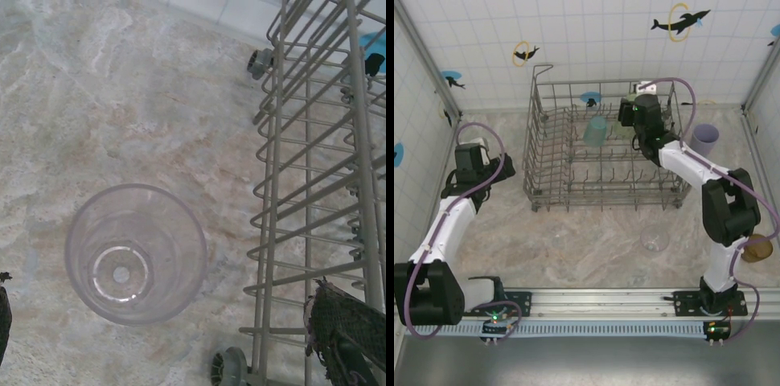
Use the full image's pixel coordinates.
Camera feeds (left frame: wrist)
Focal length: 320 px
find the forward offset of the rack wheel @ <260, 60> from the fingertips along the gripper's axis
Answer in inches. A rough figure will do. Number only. 13
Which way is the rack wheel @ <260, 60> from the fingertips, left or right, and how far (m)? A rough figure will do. right 0.12
